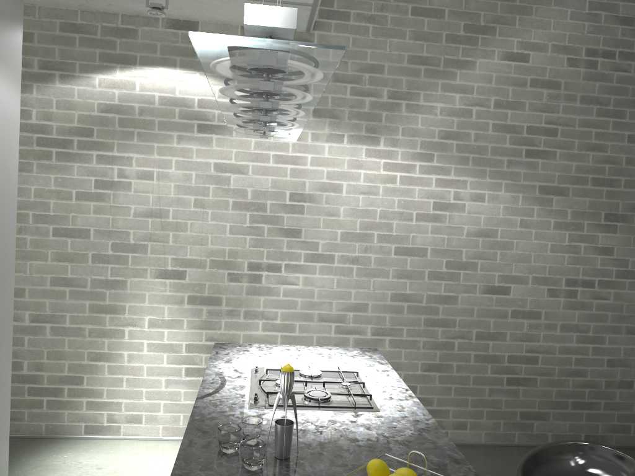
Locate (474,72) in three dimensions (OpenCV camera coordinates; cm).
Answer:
(116, -123, 406)

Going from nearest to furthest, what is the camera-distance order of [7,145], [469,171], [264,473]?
[264,473] → [7,145] → [469,171]

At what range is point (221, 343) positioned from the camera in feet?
9.76

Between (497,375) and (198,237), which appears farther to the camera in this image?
(497,375)

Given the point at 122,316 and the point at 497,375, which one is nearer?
the point at 122,316

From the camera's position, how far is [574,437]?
432 cm

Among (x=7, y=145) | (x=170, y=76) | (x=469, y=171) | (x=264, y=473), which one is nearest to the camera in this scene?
(x=264, y=473)

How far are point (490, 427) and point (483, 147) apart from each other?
215 centimetres

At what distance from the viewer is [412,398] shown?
2.28 m

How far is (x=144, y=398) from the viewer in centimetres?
396

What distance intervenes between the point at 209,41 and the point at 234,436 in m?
1.17

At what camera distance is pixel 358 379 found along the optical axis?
244 centimetres

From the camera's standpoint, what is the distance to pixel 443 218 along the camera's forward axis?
411 cm

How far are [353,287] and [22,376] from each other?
2.43 m

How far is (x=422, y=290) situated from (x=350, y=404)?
211 cm

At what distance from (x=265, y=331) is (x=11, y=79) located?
2283 mm

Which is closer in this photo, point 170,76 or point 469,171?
point 170,76

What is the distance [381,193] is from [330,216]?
413mm

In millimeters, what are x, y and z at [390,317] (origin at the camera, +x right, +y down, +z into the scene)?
(545, 591, 4110)

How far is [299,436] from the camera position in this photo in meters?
1.84

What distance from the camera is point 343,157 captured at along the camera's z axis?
4.00m

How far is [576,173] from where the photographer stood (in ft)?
13.8

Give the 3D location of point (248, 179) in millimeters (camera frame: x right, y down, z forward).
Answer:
(-491, -420, 3941)
